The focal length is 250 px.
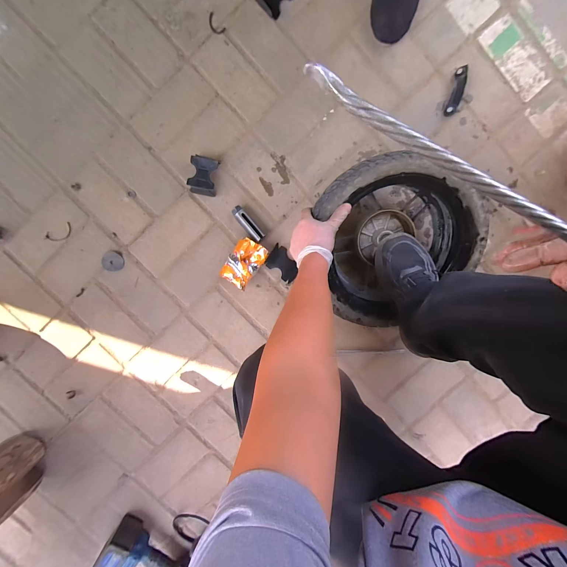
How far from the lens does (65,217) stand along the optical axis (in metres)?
0.574

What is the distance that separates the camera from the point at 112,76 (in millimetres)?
553

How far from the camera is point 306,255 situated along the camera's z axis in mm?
438

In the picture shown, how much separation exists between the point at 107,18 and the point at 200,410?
0.913m

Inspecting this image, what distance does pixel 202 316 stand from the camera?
1.986ft

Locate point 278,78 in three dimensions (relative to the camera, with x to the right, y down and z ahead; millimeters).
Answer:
(-11, -457, 556)

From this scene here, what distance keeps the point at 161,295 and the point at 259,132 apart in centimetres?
44.2

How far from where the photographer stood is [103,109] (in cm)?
55.6

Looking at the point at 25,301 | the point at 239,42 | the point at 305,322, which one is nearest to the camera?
the point at 305,322

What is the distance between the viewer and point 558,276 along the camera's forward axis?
191mm

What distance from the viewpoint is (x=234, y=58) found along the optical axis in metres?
0.553

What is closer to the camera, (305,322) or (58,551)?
(305,322)

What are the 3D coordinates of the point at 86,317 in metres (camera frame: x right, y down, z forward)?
(-0.473, 0.083, 0.600)

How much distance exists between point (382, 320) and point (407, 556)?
415 mm

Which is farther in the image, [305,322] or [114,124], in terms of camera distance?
[114,124]

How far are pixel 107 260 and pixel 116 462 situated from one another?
1.672ft

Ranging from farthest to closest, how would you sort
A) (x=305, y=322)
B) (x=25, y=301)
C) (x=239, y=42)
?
(x=25, y=301) > (x=239, y=42) > (x=305, y=322)

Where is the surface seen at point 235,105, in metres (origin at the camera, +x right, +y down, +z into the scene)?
(-0.110, -0.403, 0.566)

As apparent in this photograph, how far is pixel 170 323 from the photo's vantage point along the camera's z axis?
605 mm

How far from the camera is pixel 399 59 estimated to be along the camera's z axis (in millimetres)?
553

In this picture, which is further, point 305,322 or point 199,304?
point 199,304

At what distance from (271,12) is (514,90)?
564 millimetres

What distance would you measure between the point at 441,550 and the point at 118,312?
0.678m
